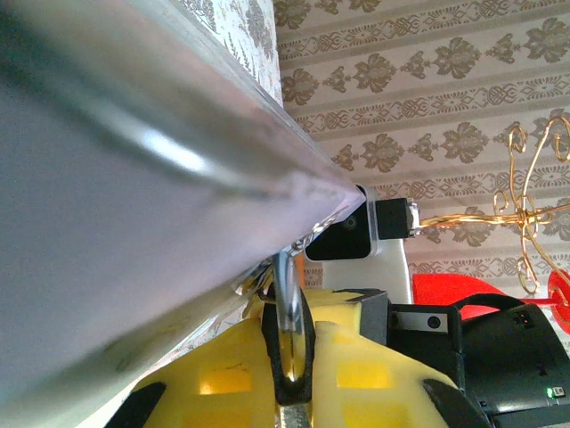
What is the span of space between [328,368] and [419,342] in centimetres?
12.0

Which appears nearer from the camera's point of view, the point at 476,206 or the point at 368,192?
the point at 368,192

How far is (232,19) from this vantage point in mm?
394

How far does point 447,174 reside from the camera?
23.05 inches

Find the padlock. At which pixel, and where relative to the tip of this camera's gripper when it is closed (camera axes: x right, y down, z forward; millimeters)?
[291, 350], offset (-1, -3, -15)

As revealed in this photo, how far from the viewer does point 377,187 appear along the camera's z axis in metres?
0.615

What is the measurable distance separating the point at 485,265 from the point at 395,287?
18.53 inches

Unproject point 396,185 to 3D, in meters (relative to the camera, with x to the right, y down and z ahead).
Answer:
(0.190, -0.050, 0.607)

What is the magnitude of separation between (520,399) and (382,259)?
4.31 inches

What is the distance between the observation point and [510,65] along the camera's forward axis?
1.820 feet

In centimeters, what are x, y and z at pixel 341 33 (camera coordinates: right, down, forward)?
(9.6, -32.4, 61.8)

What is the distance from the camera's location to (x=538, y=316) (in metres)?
0.203

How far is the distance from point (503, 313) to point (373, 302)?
0.128 meters

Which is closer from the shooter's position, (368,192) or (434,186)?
(368,192)

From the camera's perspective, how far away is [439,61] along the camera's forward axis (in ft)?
1.904

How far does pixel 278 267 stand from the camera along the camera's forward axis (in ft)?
0.297

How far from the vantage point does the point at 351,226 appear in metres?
0.193

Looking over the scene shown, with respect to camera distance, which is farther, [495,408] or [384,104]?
[384,104]
